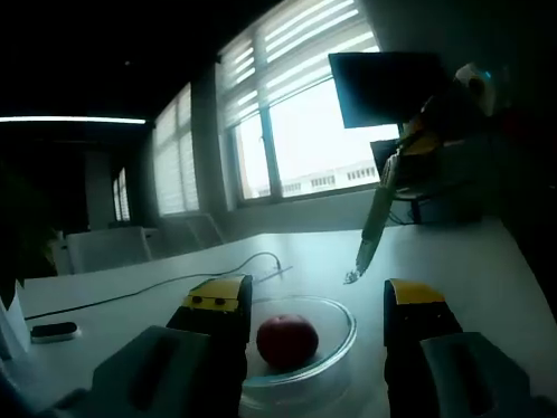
Operator: As seen in the photo, which lies farther from the camera: the spot at pixel (272,134) or the spot at pixel (232,176)?
Robot: The spot at pixel (232,176).
Operator: As seen in the photo, which lies farther from the camera: the spot at pixel (305,65) or the spot at pixel (247,75)?
Robot: The spot at pixel (247,75).
Operator: As seen in the photo, which lies farther from the camera: the spot at pixel (340,151) or the spot at pixel (256,74)?
Robot: The spot at pixel (256,74).
